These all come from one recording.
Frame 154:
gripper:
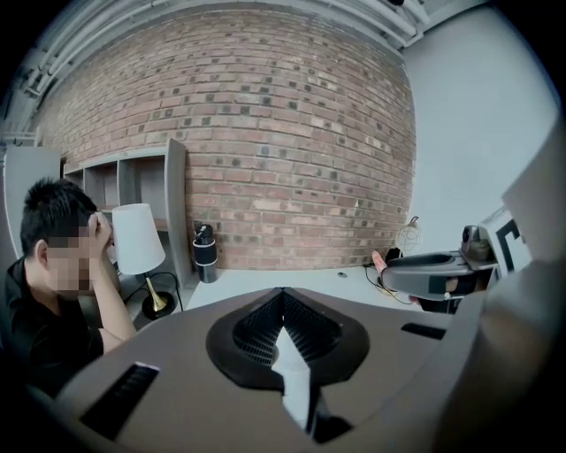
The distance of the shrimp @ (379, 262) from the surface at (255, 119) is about 25.1 in.
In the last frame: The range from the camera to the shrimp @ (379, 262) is 5.9 in.
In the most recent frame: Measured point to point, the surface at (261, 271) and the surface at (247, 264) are 3.2 in apart.
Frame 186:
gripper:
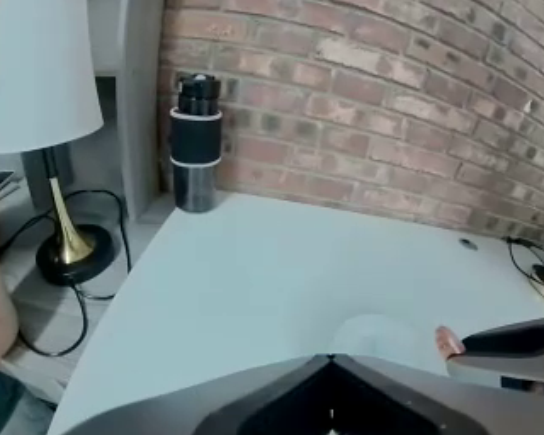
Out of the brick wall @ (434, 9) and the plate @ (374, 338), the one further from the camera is the brick wall.
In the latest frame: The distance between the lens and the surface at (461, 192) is 22.1 in.
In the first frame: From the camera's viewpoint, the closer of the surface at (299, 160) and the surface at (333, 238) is the surface at (299, 160).
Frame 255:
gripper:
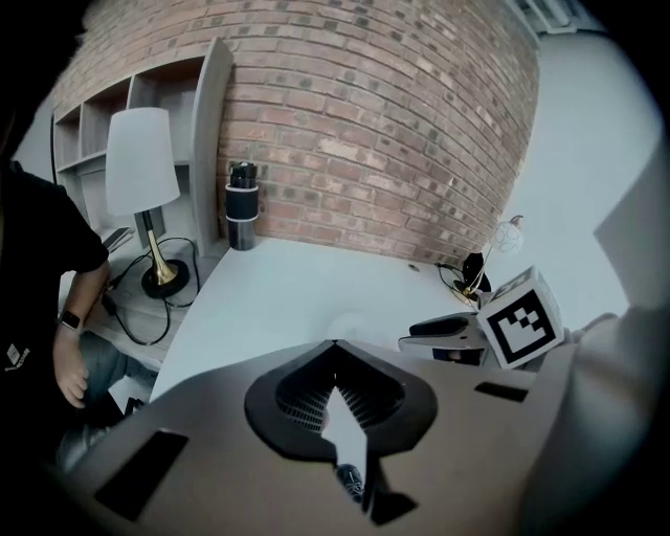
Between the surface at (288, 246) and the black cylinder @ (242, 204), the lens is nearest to the black cylinder @ (242, 204).
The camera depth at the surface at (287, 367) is 2.6 in.
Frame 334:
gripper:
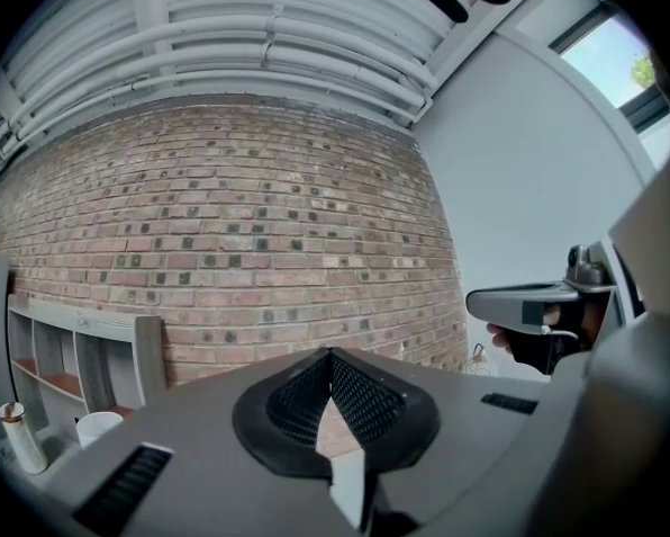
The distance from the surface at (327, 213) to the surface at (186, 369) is 28.3 in.
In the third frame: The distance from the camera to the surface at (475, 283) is 20.5 in.
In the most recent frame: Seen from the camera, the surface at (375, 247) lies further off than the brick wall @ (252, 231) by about 6.7 in.
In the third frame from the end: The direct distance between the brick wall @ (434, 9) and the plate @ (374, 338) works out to 24.2 in.
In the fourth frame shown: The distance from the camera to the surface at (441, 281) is 32.0 in.
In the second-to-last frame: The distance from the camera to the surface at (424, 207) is 22.7 in.
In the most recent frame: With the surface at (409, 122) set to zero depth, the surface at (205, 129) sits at -23.5 in.
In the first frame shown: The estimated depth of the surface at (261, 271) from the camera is 26.2 in.
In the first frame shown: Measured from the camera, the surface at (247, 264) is 25.6 in away.
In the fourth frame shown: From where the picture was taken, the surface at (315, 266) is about 22.9 in away.
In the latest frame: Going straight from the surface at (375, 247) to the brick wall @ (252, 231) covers 18.9 in.
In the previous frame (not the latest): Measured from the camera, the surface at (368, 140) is 16.4 in away.
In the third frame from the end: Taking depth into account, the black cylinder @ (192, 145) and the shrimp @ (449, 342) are 18.0 in apart.
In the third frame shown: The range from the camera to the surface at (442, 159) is 18.3 in.
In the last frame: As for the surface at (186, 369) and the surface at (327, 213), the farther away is the surface at (327, 213).
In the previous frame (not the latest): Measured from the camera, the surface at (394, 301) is 17.6 in away.
